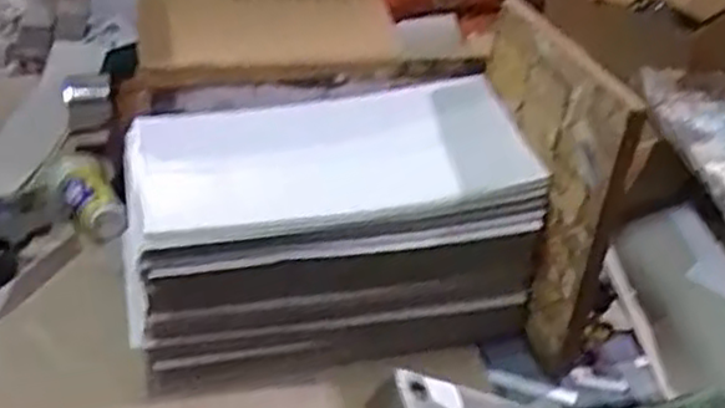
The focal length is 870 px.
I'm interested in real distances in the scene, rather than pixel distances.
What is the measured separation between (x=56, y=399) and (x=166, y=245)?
0.560 feet

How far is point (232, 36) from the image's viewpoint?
1094mm

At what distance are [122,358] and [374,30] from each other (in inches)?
21.73

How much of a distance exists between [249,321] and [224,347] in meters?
0.03

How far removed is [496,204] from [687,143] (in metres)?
0.31

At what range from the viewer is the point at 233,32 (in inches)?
42.83

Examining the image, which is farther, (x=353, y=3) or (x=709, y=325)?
(x=353, y=3)

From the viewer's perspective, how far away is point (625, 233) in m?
1.02

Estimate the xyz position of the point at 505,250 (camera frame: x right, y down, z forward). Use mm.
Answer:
(133, 43, 807)

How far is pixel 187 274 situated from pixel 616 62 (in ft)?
3.19

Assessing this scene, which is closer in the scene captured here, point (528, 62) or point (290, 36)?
point (528, 62)

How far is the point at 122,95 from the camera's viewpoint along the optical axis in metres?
1.08

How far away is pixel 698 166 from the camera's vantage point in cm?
92.3

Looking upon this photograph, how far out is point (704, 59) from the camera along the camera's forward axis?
1175 mm

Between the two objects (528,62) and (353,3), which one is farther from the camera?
(353,3)

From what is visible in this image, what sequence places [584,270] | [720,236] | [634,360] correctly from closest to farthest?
[584,270] < [634,360] < [720,236]

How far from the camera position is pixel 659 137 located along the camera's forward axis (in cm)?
99.2

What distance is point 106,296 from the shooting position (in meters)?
0.81

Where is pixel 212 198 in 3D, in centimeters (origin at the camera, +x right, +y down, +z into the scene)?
(-14.2, -0.5, 82.7)

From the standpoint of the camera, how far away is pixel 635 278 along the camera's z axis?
3.111ft

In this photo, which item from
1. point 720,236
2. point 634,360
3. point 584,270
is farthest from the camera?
point 720,236

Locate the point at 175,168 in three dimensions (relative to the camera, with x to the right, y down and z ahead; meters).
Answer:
(-0.172, -0.033, 0.803)
